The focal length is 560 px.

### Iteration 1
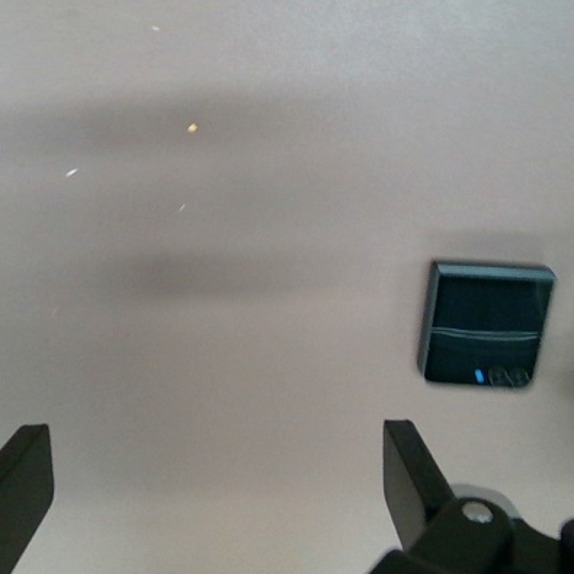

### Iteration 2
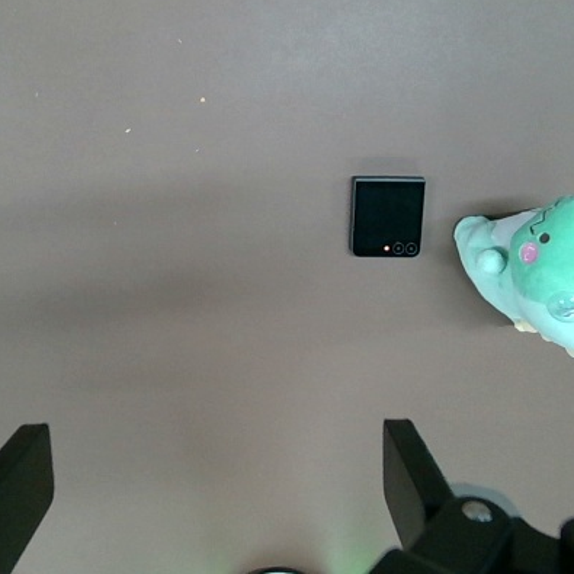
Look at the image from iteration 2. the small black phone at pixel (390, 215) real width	2.9 inches
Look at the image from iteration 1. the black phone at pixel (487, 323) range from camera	13.9 inches
